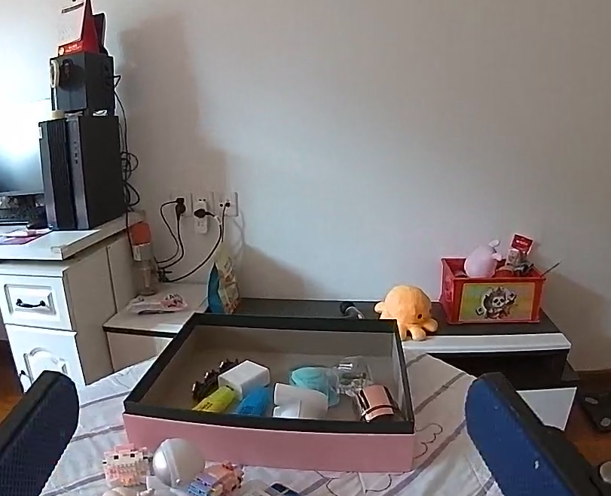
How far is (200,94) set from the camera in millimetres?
1553

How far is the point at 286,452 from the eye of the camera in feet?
1.309

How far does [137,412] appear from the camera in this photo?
410 mm

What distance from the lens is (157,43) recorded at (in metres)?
1.524

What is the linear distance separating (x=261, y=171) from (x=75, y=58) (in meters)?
0.749

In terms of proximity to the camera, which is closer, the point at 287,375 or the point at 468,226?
the point at 287,375

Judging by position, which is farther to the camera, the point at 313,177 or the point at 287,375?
the point at 313,177

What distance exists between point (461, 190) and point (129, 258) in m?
1.177

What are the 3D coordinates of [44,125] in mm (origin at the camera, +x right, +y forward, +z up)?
(-812, 1260, 389)

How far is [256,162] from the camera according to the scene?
62.56 inches

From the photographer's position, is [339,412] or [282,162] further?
[282,162]

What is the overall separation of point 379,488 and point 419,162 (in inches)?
51.55

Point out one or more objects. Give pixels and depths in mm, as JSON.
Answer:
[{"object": "box", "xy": [269, 438], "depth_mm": 397}]

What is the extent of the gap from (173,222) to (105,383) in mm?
1161

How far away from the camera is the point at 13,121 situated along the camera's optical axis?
1.478m

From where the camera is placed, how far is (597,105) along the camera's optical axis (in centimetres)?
141.6

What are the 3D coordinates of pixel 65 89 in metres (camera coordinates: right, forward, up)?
(-0.766, 1.297, 0.517)

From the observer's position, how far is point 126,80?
1563mm
